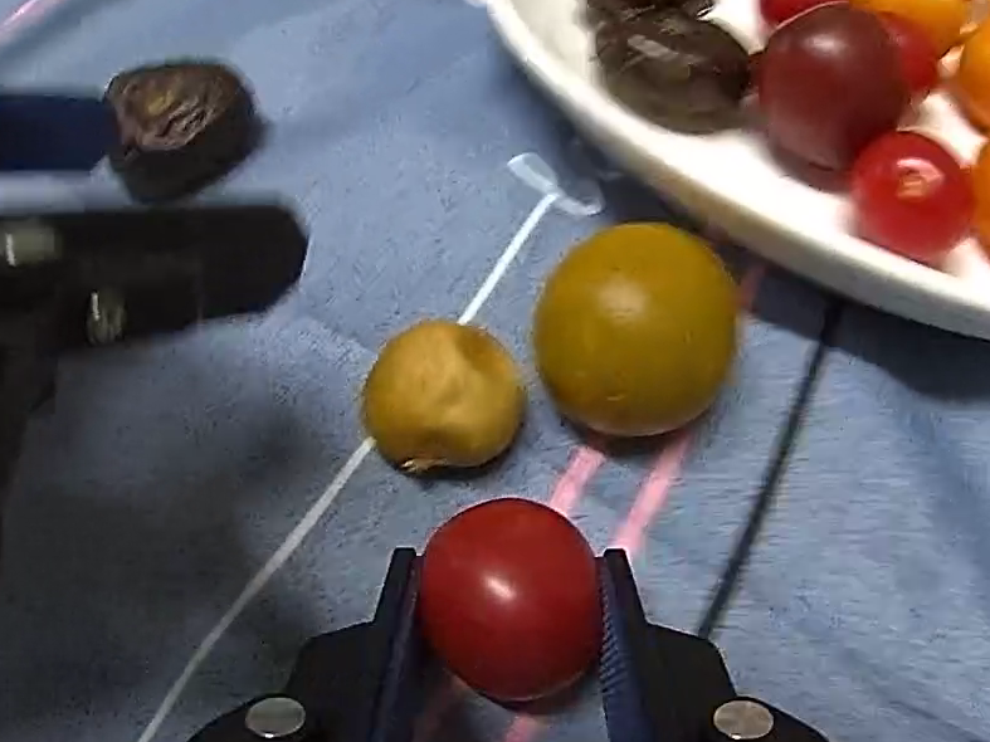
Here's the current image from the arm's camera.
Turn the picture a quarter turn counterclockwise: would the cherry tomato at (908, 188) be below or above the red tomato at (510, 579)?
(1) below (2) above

(2)

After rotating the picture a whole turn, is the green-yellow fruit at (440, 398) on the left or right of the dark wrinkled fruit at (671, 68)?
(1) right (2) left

(2)

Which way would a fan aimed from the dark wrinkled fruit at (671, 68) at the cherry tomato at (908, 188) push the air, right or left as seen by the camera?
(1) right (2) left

(1)

